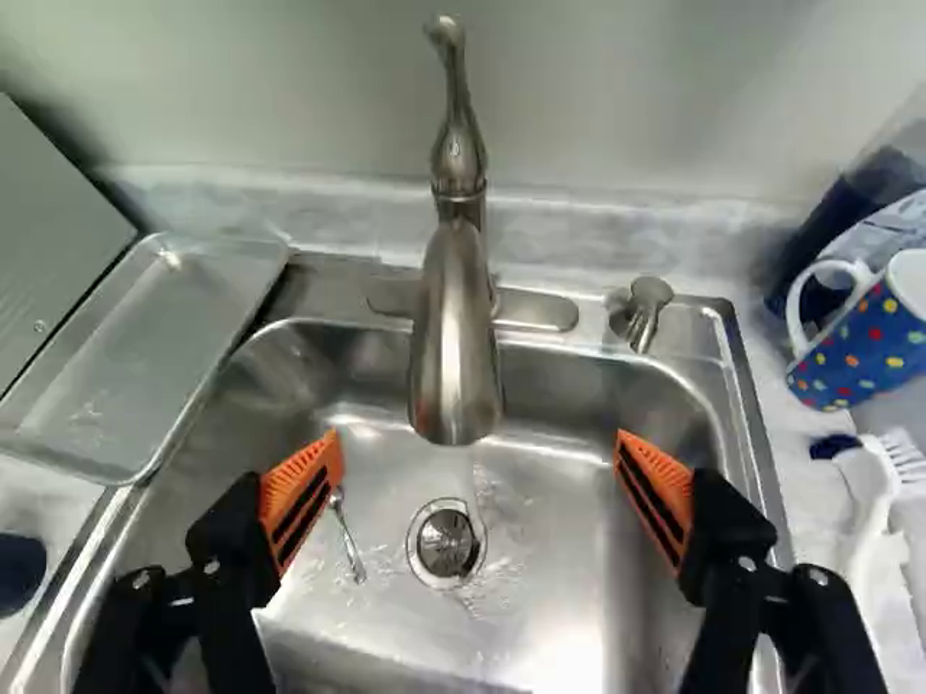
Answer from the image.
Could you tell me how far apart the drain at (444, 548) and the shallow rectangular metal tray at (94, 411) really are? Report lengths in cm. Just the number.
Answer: 42.8
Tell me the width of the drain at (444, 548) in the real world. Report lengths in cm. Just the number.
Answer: 9.9
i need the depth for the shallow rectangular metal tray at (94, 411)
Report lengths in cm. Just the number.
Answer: 34.6
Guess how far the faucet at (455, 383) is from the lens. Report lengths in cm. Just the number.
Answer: 15.5
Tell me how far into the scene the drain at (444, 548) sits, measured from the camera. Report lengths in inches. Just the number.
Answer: 18.3
